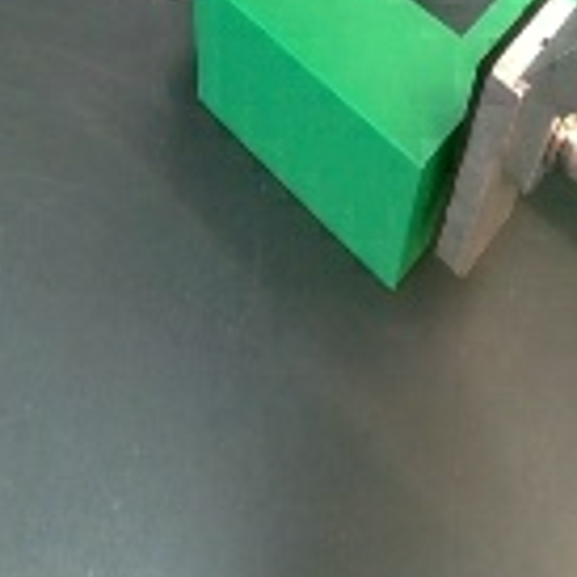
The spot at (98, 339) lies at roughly 132 millimetres from the camera.
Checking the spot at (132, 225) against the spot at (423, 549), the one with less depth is the spot at (423, 549).
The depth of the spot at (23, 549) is 114 millimetres.
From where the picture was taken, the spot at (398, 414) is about 129 millimetres away.
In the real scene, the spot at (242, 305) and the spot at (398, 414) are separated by 35 millimetres, point to point.
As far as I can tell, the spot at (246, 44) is 136 millimetres from the camera.
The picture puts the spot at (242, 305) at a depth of 138 millimetres.
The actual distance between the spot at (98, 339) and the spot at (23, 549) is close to 32 millimetres.
